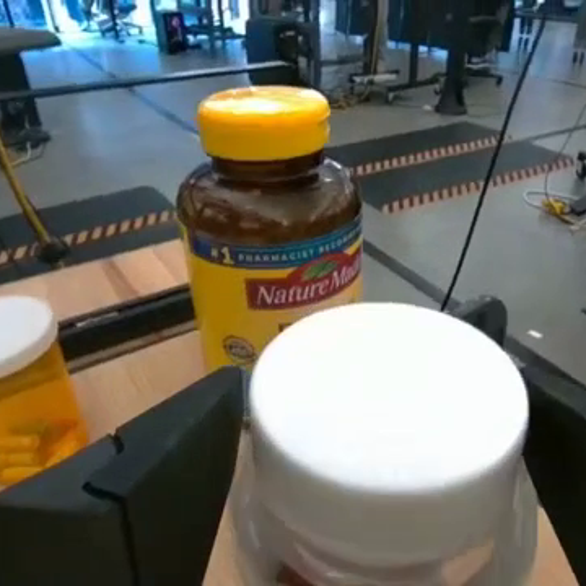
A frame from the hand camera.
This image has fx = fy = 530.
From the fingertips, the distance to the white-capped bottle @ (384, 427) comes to 2.6 cm.
